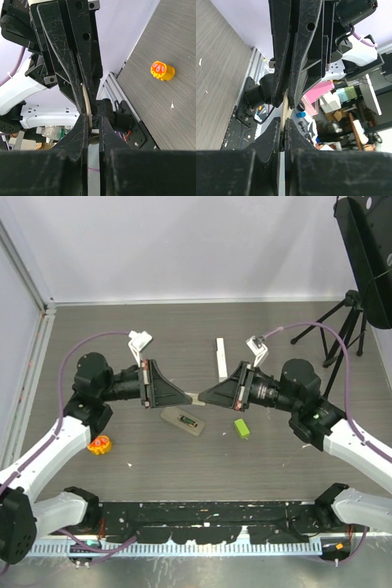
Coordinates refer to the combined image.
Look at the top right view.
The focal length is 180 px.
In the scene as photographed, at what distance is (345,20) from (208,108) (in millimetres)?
370

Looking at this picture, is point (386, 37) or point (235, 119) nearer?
point (235, 119)

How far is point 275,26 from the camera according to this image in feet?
0.577

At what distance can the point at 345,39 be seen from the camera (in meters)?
0.336

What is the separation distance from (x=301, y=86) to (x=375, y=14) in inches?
27.45

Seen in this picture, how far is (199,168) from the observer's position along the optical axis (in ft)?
0.102

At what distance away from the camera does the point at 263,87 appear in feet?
1.754

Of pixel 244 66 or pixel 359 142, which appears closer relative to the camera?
pixel 244 66

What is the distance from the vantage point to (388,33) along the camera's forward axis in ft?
2.559

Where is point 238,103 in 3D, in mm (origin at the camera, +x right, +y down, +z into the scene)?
(-177, 16, 553)

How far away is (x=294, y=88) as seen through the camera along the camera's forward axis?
0.511 ft

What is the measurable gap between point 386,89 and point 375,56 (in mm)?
4625

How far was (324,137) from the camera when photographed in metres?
3.318

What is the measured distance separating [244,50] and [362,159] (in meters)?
0.734

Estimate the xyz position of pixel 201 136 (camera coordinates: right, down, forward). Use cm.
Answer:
(-21.2, 8.9, 39.2)

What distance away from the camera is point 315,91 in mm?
1021

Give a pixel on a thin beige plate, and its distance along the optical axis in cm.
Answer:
[285, 104], 15.2 cm

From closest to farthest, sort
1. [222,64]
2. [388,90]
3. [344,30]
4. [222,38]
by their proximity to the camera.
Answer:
[344,30], [222,64], [222,38], [388,90]
